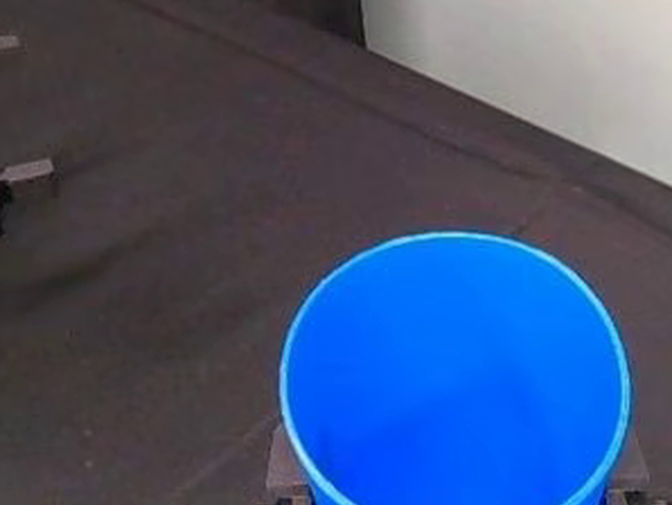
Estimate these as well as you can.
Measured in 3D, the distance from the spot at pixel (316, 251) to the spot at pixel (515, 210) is 11 centimeters.
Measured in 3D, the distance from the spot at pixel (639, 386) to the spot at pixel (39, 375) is 26 centimeters.
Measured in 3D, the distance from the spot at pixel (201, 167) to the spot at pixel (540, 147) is 20 centimeters.
